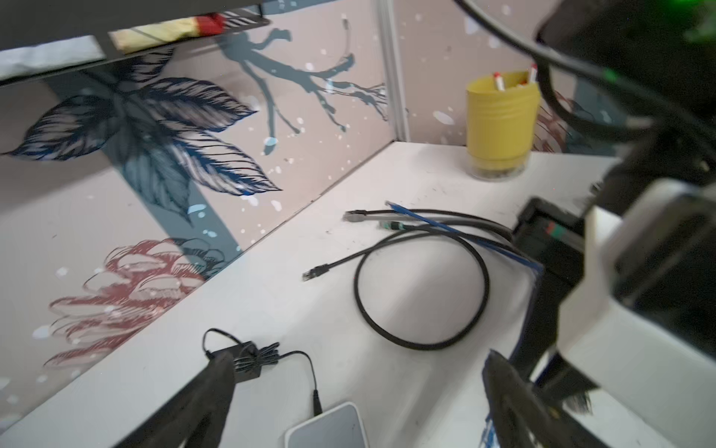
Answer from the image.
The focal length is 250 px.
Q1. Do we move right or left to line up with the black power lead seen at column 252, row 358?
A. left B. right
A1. A

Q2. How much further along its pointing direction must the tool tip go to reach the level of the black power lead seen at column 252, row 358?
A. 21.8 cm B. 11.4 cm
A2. B

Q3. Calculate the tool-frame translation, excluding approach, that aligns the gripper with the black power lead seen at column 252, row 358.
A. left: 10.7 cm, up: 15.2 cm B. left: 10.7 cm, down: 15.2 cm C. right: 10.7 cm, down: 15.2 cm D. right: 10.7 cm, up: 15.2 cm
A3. B

